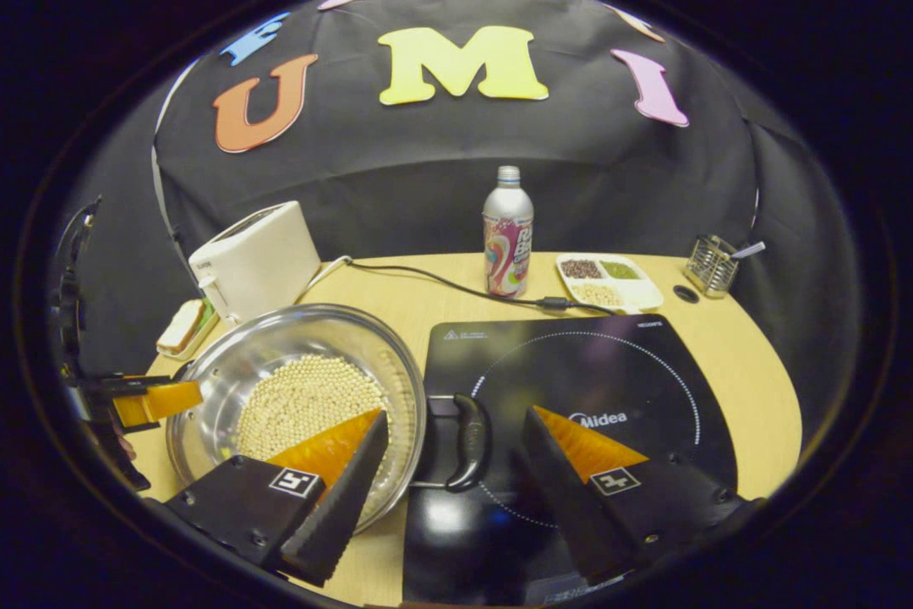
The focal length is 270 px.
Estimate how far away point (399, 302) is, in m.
0.391
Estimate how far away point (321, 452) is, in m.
0.094
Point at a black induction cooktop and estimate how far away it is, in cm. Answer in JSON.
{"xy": [585, 371], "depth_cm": 21.5}
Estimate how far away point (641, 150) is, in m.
0.400
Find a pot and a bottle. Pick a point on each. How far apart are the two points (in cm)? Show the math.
Pot: pixel (281, 338), depth ~ 26.0 cm
Bottle: pixel (507, 233), depth ~ 31.7 cm
Gap across the image ~ 29.7 cm
Depth gap = 31.7 - 26.0 = 5.7 cm
Total distance = sqrt(gap across the image**2 + depth gap**2) = sqrt(29.7**2 + 5.7**2) = 30.2 cm
